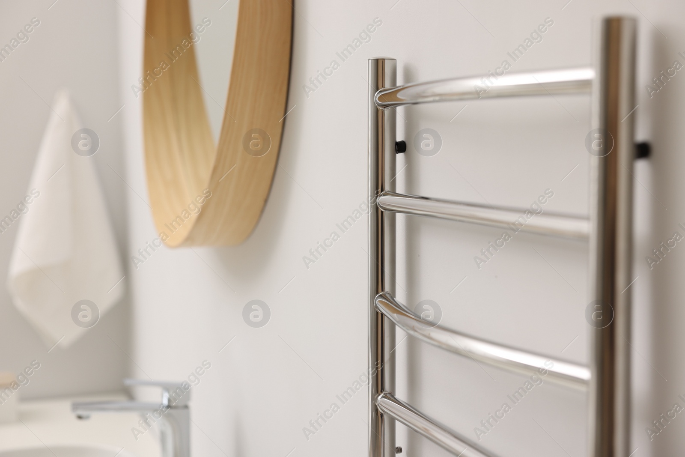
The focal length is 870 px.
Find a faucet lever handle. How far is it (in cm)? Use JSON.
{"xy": [167, 390], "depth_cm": 131.9}
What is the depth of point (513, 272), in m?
0.786
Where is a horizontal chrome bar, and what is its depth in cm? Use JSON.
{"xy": [490, 86], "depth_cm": 73.4}
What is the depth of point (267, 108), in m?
1.063
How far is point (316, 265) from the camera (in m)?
1.034
